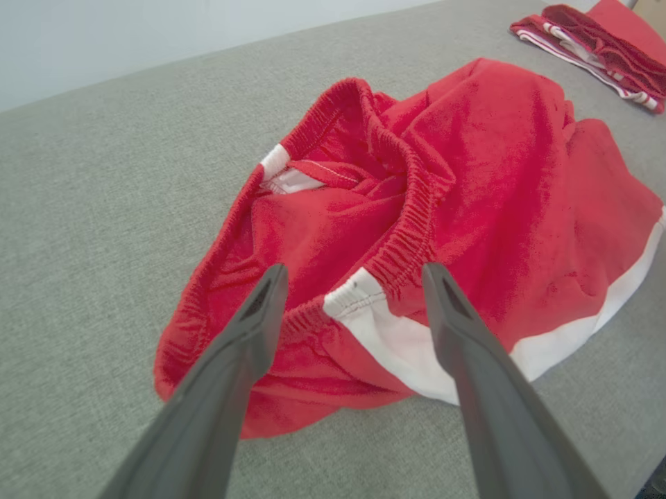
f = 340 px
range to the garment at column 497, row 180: 169 millimeters
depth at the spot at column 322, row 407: 150 millimeters
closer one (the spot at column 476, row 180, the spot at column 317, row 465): the spot at column 317, row 465
